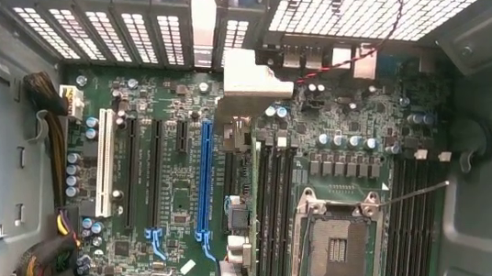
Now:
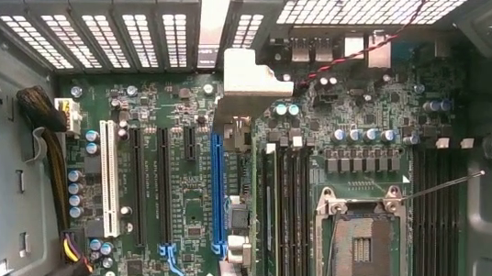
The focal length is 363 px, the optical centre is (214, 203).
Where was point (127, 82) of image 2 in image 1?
[128, 76]
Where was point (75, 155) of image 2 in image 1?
[76, 139]
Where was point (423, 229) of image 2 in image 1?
[398, 235]
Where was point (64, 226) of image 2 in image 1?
[60, 203]
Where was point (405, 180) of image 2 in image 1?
[384, 187]
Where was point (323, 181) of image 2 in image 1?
[305, 181]
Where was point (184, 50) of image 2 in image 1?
[180, 49]
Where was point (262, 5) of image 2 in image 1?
[246, 13]
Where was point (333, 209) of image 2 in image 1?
[312, 209]
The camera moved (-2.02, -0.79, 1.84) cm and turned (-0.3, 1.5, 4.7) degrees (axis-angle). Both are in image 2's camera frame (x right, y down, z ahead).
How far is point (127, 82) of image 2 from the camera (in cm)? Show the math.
Match in image 1: (128, 76)
Lens distortion: small
Corrected for the turn = (128, 76) rotated by (0.3, -1.5, -4.7) degrees = (107, 81)
Shift in x = 107 - 127 = -20 px
Pixels from centre = 107 - 214 = -107 px
Depth = (focal length * move right - pixels from centre * move ahead) / shift = (363 * (-2.02) - (-107) * 1.84) / (-20) = (-733.26 - (-196.88)) / (-20) = -536.38 / (-20) = 26.8 cm
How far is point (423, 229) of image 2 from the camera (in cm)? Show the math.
Match in image 1: (398, 235)
Lens distortion: small
Corrected for the turn = (398, 235) rotated by (0.3, -1.5, -4.7) degrees = (388, 218)
Shift in x = 388 - 423 = -35 px
Pixels from centre = 388 - 214 = 174 px
Depth = (focal length * move right - pixels from centre * move ahead) / shift = (363 * (-2.02) - 174 * 1.84) / (-35) = (-733.26 - 320.16) / (-35) = -1053.42 / (-35) = 30.1 cm
